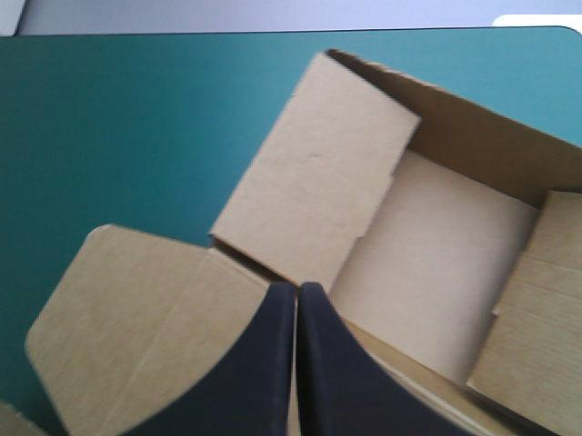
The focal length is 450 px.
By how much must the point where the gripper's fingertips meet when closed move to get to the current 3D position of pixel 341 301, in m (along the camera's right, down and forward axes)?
(0.045, 0.061, 0.281)

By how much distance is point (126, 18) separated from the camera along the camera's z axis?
0.57 meters

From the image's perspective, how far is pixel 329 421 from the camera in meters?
0.06

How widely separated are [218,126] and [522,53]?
33.4cm

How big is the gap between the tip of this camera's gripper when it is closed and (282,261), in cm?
18.9

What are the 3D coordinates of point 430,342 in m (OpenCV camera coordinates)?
(0.120, 0.124, 0.384)

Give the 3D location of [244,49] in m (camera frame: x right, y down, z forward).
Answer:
(-0.053, -0.173, 0.529)

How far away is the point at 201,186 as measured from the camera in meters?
0.47

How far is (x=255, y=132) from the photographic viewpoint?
0.49m

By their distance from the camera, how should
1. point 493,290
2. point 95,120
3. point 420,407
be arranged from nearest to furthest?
point 420,407, point 493,290, point 95,120

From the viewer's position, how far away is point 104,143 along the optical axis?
504mm

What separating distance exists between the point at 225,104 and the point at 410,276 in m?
0.27

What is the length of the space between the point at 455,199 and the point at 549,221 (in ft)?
0.27

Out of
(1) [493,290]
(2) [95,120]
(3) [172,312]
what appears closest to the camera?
(3) [172,312]

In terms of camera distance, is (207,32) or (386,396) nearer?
(386,396)

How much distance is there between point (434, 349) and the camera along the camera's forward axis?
0.38 m

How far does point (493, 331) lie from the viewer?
344 millimetres

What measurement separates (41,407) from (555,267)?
0.45 meters

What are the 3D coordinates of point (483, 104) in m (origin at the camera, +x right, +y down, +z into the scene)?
(0.199, -0.096, 0.465)

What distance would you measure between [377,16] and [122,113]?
0.32 metres

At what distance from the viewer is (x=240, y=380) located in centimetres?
7.4

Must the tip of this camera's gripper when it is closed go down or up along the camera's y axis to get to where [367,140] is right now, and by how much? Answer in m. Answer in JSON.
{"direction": "up", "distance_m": 0.076}

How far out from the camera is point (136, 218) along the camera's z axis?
46.7 centimetres

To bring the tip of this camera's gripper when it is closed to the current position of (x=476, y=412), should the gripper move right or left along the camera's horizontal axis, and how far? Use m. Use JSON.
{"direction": "right", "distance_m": 0.122}

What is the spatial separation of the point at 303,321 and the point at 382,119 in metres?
0.28

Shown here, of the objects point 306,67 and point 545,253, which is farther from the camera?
point 306,67
